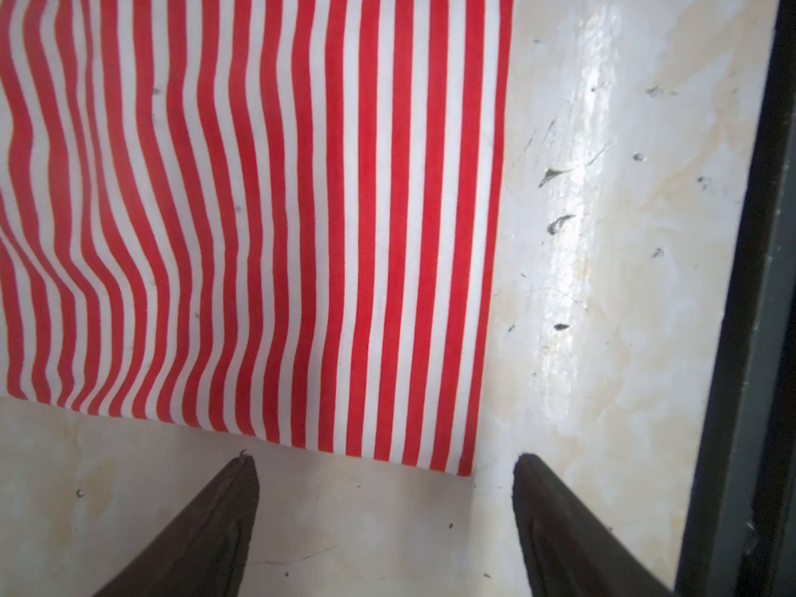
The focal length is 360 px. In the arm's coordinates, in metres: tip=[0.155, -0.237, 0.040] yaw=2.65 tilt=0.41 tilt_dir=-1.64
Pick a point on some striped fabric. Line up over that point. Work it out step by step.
Striped fabric: pixel (188, 167)
Where the gripper would land: (390, 422)
Gap right in the image ≈ -0.072 m
Gap up in the image ≈ 0.085 m
Image right, in the arm's axes = (cos(yaw), sin(yaw)) = (cos(2.65), sin(2.65)) = (-0.882, 0.472)
Image up, in the arm's axes = (-sin(yaw), cos(yaw)) = (-0.472, -0.882)
Move = gap right × image right + gap up × image up = -0.072 × (-0.882, 0.472) + 0.085 × (-0.472, -0.882) = (0.023, -0.109) m
Goal = tip + move = (0.155, -0.237) + (0.023, -0.109) = (0.178, -0.346) m
Length of the move = √(0.023² + (-0.109)²) = 0.111 m
Lined up already (within 0.02 m)? 0.111 ≥ 0.02, so no
